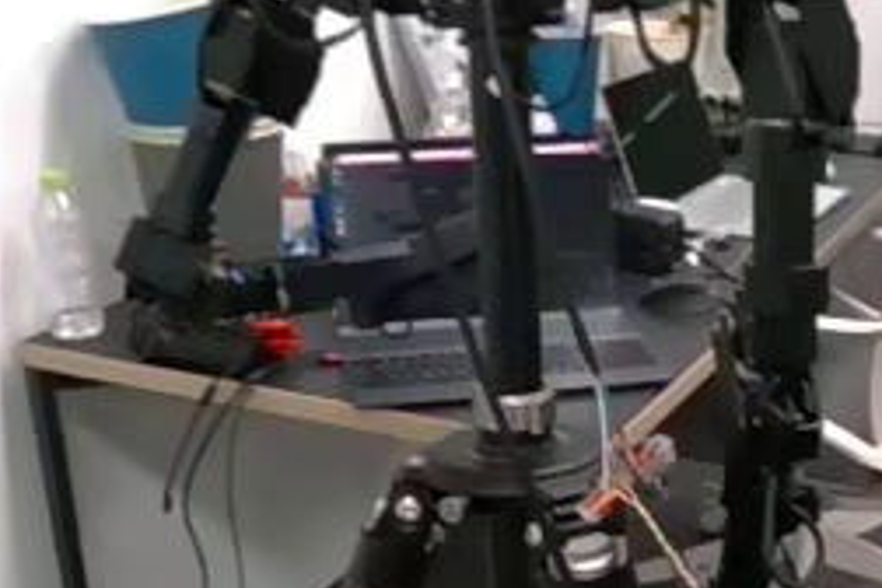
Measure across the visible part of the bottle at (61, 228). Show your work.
Physical size ≈ 21.4 cm
Endpoints: (51, 168), (80, 337)
Apparent size = √((80 − 51)² + (337 − 168)²) = 171 px
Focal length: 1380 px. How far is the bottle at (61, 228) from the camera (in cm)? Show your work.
Depth = focal length × physical size / apparent size = 1380 × 21.4 / 171 = 172.7 cm
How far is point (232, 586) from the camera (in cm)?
216.8
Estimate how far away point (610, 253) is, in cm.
178.3
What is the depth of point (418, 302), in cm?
106.9
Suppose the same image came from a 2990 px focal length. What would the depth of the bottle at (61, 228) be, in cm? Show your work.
Depth = focal length × physical size / apparent size = 2990 × 21.4 / 171 = 374.2 cm
